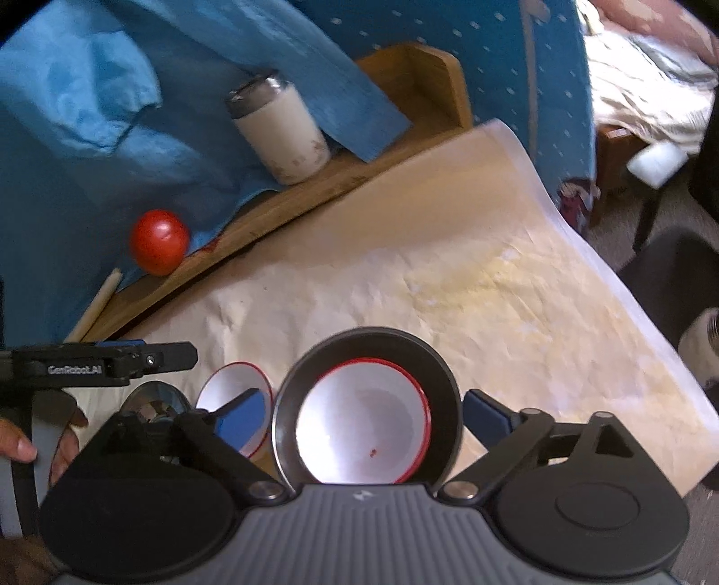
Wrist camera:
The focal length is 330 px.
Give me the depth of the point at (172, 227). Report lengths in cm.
The point at (172, 227) sits about 30.3 cm away.
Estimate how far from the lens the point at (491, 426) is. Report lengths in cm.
Around 10.7 cm.
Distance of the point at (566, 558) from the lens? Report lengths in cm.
That's 3.3 cm.
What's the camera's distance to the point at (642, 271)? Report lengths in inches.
Somewhere near 18.6 in.
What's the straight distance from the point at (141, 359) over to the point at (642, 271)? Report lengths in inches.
Roughly 29.4 in.
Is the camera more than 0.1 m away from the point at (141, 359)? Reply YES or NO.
YES
